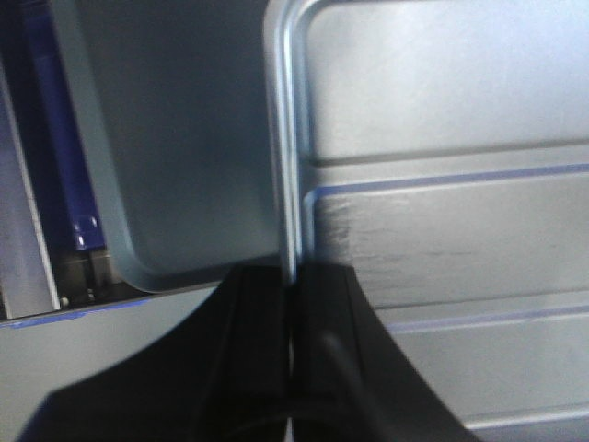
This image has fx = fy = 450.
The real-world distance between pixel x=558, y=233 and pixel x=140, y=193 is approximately 8.7 inches.
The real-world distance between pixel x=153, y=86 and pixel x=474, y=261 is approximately 8.2 inches.
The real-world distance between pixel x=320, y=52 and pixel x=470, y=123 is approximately 1.7 inches.
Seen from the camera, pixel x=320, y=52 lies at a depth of 4.4 inches.
